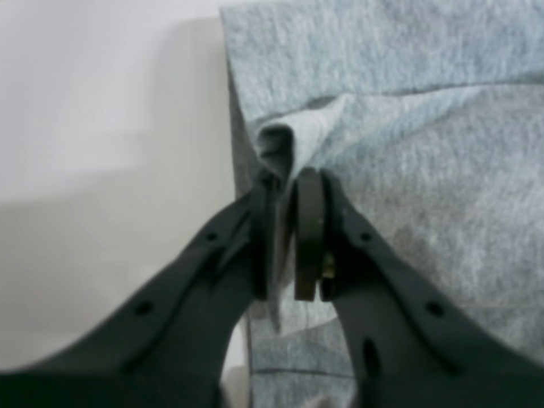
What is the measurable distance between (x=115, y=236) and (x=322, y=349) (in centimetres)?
11.4

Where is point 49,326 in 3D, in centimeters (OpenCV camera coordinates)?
(-12.1, 6.7, 17.5)

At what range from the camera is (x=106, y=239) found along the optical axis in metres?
0.16

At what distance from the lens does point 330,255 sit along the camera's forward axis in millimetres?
92

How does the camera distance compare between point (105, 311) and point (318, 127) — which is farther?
point (105, 311)

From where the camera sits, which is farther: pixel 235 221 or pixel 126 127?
pixel 126 127

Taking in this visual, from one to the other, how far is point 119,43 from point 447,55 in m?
0.14

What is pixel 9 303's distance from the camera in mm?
175

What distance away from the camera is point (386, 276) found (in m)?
0.07

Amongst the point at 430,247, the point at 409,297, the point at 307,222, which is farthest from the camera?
the point at 430,247

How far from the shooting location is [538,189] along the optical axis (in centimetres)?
11.8

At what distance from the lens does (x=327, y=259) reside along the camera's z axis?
9.2 cm

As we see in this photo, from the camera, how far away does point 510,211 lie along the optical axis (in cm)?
11.9

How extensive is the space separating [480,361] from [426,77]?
10.8 cm

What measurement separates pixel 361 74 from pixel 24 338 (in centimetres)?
22.2

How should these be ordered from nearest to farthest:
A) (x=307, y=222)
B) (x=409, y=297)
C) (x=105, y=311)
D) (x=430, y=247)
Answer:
(x=409, y=297) → (x=307, y=222) → (x=430, y=247) → (x=105, y=311)

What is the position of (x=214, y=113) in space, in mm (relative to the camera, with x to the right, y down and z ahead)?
(-26, -41, 142)

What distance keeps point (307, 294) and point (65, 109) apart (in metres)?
0.14

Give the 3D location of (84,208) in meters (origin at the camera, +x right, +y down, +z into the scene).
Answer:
(-0.092, 0.002, 0.159)

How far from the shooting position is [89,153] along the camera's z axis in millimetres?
153

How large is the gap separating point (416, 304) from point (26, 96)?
7.30 inches

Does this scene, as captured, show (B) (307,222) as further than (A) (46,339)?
No

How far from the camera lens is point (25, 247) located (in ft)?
0.55
